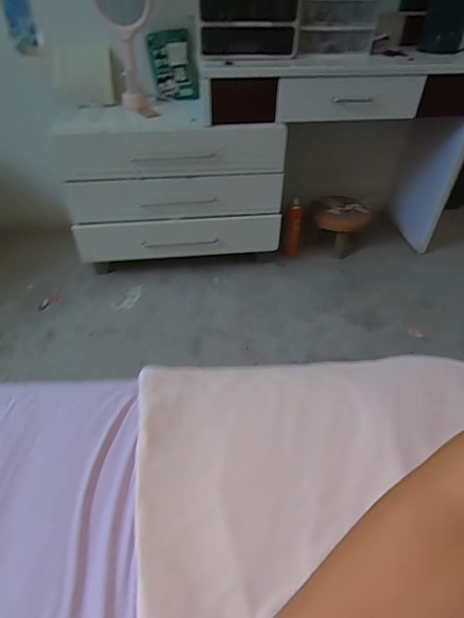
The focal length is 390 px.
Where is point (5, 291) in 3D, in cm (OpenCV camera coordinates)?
(-98.7, -7.6, 168.6)

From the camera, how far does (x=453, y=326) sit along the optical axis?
1448 mm

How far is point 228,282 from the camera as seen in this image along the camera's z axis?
1616 mm

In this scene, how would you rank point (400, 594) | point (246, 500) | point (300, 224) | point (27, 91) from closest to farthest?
1. point (400, 594)
2. point (246, 500)
3. point (27, 91)
4. point (300, 224)

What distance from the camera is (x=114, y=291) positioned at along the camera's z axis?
1.552 metres

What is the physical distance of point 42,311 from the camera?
1.472 metres

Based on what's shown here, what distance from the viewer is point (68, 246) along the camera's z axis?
1687mm

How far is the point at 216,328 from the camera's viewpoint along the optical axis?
1.431 m

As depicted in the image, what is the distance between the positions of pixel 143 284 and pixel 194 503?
1199mm

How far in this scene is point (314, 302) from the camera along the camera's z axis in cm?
159.4

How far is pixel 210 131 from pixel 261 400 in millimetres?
1103

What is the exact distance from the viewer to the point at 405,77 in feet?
4.574

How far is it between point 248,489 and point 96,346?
1.004 m

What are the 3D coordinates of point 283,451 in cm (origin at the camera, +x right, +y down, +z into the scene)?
(6.8, 18.8, 50.8)

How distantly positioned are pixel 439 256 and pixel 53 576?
70.96 inches

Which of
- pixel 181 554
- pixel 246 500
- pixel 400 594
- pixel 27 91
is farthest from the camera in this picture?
pixel 27 91

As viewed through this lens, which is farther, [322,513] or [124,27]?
[124,27]

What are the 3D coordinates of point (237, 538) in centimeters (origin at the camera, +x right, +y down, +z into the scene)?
(0.6, 25.8, 43.3)

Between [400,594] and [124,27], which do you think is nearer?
[400,594]

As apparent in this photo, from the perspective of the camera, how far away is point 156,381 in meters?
0.588

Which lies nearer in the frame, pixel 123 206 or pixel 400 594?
pixel 400 594

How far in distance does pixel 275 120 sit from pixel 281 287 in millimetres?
633
